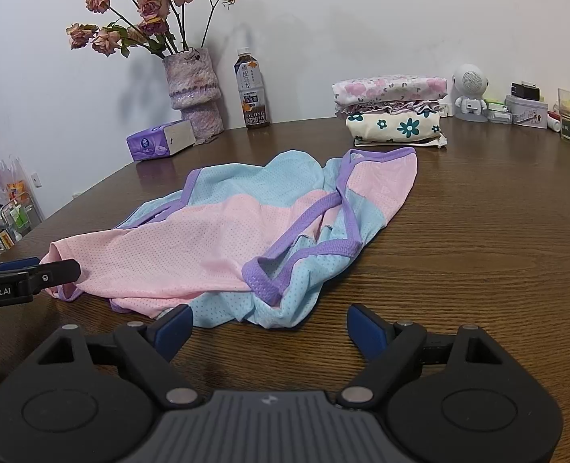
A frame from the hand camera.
What's the camera depth reading for the spot at column 476, row 151 in mm?

The camera sees the spot at column 476, row 151 at a depth of 372 millimeters.

Estimate how far from the lens the spot at column 138, row 223 is. Measure in mm.

From the lens, the spot at column 138, row 223 is about 301 millimeters away.

Let me know whether the spot at column 263, row 316 is farther from the camera than 300 millimeters.

no

Quick one: how much further out is the spot at column 195, row 201 than the spot at column 38, row 380 in mm?

Relative to the camera, the spot at column 195, row 201 is deeper than the spot at column 38, row 380 by 280 millimeters.

